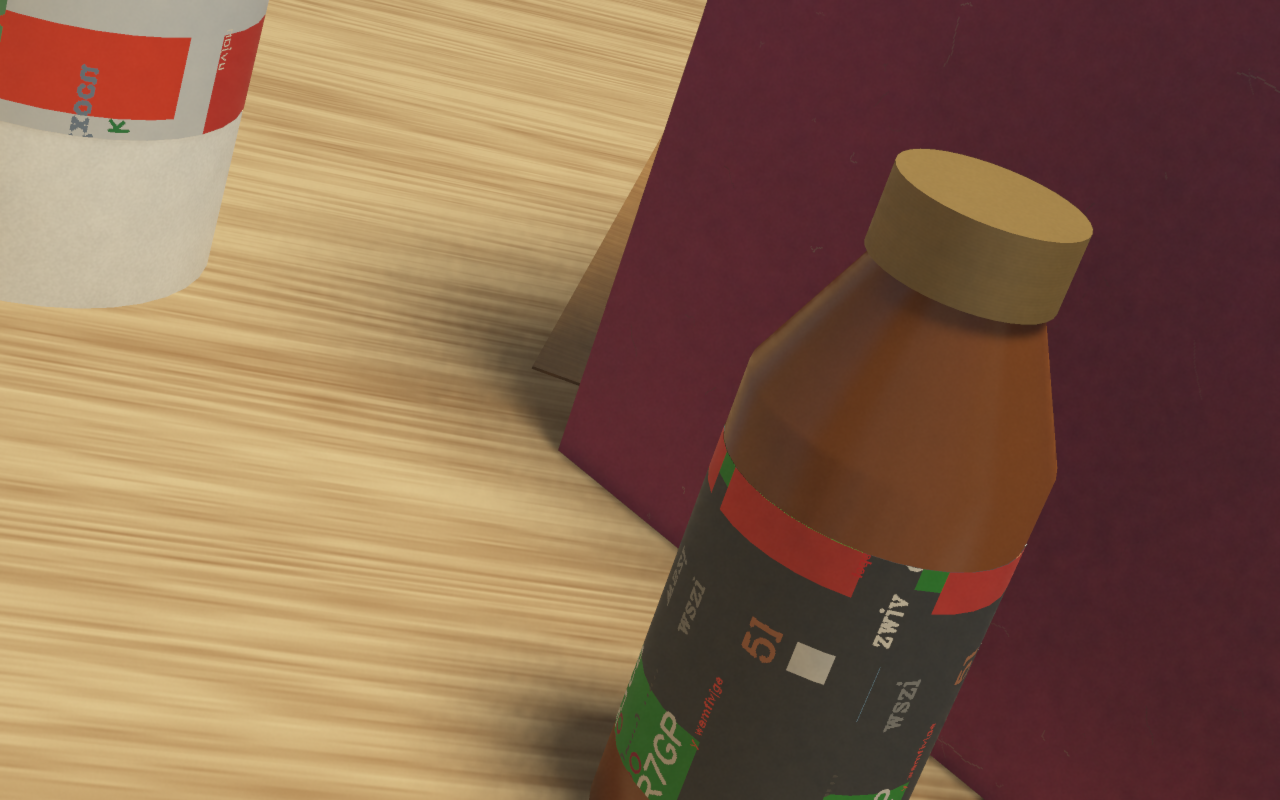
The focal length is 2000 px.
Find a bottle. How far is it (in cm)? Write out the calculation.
Pixel: (860, 507)
Edges: (714, 452), (1016, 566)
Span in pixels = √((1016 - 714)² + (566 - 452)²) = 323 px
Real span ≈ 4.8 cm
Depth = focal length × real span / span in pixels = 2000 × 4.8 / 323 = 29.7 cm
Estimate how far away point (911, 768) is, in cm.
31.2
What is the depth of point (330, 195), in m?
0.528
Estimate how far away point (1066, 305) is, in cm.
34.6
